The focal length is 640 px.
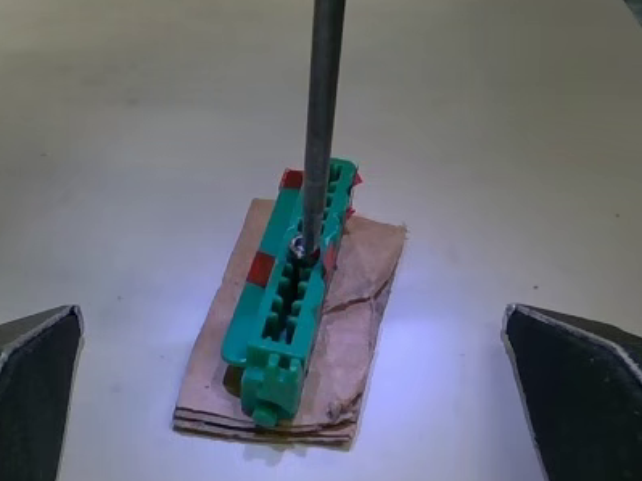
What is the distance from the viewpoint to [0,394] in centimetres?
6.7

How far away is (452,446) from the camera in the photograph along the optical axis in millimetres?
95

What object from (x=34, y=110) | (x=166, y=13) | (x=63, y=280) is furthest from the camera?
(x=166, y=13)

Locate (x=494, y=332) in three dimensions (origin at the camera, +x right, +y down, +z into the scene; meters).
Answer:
(0.029, 0.016, 0.110)

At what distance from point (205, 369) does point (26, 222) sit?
5.1 cm

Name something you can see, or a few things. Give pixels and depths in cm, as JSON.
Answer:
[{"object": "brown rectangular block", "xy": [353, 316], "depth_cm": 10.8}]

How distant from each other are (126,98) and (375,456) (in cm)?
10.4

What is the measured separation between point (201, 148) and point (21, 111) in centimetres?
4.6

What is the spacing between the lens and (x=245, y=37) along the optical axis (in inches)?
6.92

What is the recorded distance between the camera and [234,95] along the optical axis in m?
0.155

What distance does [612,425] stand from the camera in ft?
0.255

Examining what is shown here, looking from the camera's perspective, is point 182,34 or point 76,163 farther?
point 182,34

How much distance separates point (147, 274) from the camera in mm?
113

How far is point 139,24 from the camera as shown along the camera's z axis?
0.179 m

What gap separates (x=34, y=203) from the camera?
0.124 meters

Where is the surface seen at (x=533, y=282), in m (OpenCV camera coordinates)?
(0.038, 0.008, 0.118)

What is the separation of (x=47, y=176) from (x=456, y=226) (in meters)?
0.084
